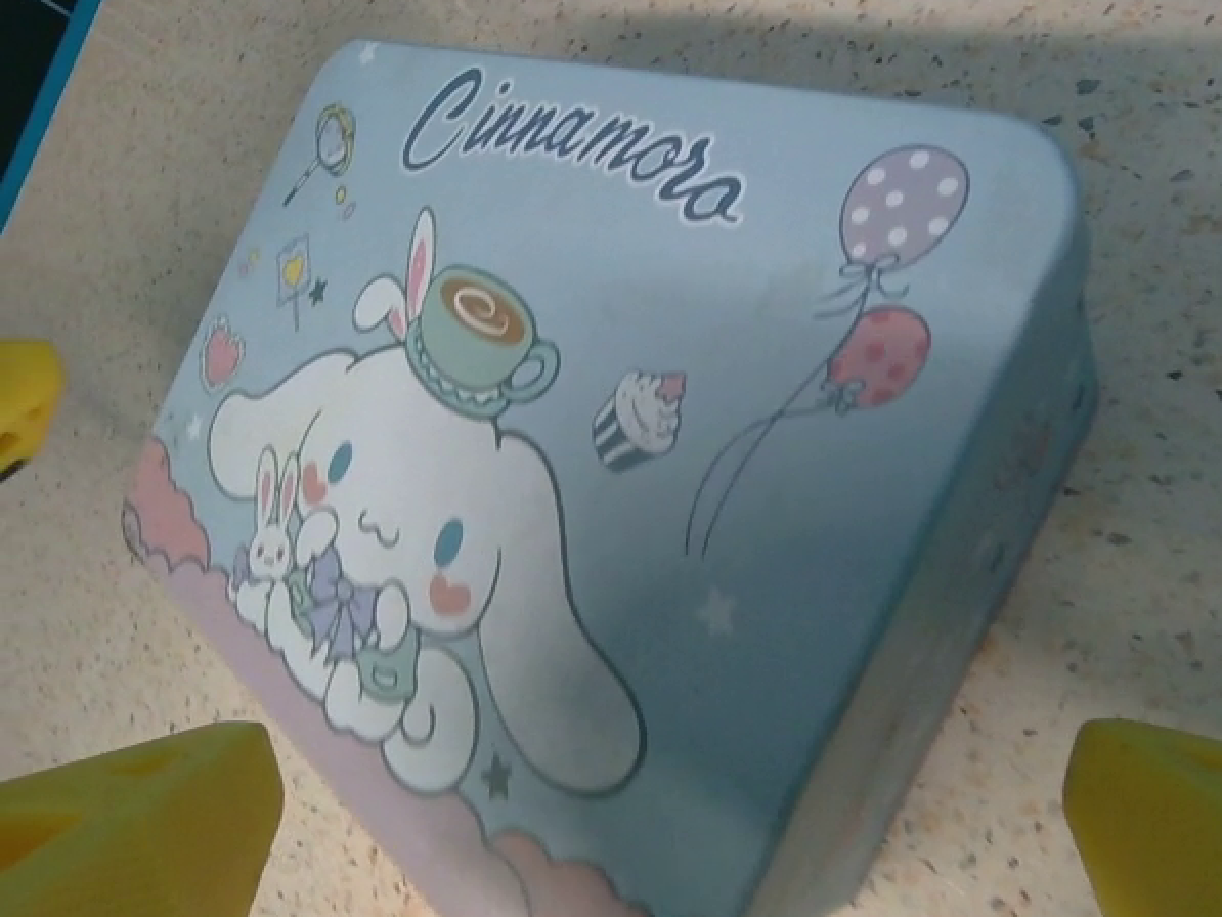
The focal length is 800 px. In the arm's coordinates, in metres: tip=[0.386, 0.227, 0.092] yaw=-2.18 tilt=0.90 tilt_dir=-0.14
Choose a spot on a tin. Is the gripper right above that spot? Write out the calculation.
Tin: at (615, 477)
Going straight down, the gripper lands at: (696, 760)
Error right in the image ≈ -0.011 m
Error up in the image ≈ 0.037 m
Image right, in the arm's axes = (cos(yaw), sin(yaw)) = (cos(-2.18), sin(-2.18)) = (-0.572, -0.820)
Image up, in the arm's axes = (-sin(yaw), cos(yaw)) = (0.820, -0.572)
Move = error right × image right + error up × image up = -0.011 × (-0.572, -0.820) + 0.037 × (0.820, -0.572) = (0.037, -0.012) m
Target = tip + move = (0.386, 0.227) + (0.037, -0.012) = (0.423, 0.215) m
Length of the move = √(0.037² + (-0.012)²) = 0.039 m
Lined up (within 0.02 m)? 0.039 ≥ 0.02, so no
